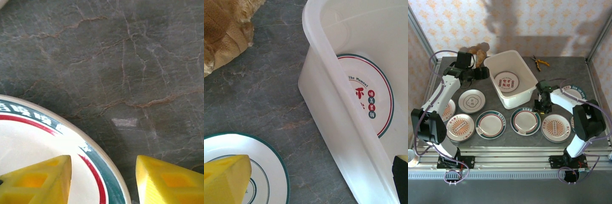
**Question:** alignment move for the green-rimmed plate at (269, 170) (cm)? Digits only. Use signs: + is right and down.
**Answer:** [-8.0, +14.0]

